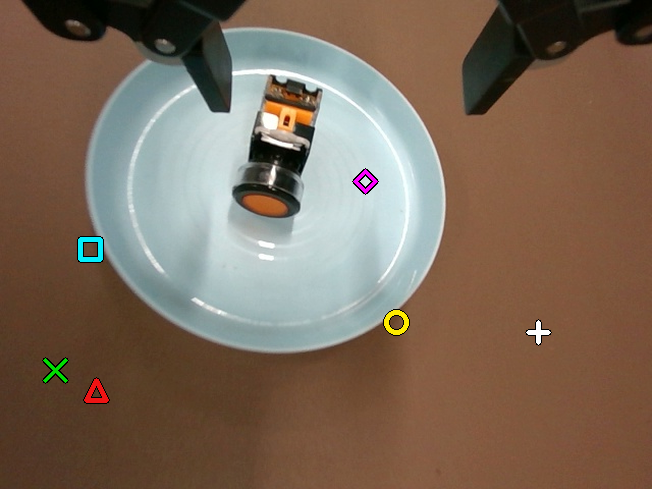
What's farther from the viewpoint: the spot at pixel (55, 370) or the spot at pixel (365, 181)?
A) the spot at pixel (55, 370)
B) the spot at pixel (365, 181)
B
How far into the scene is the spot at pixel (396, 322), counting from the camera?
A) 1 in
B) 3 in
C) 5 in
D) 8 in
D
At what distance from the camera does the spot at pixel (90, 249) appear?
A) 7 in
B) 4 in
A
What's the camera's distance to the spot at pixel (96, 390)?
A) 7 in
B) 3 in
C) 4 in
A
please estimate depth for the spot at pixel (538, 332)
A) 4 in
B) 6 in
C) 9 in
C
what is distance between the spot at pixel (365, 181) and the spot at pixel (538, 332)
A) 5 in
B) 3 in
A
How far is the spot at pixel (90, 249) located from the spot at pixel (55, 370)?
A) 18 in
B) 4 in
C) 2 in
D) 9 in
C
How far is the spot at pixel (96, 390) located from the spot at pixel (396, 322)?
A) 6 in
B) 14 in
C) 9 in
A
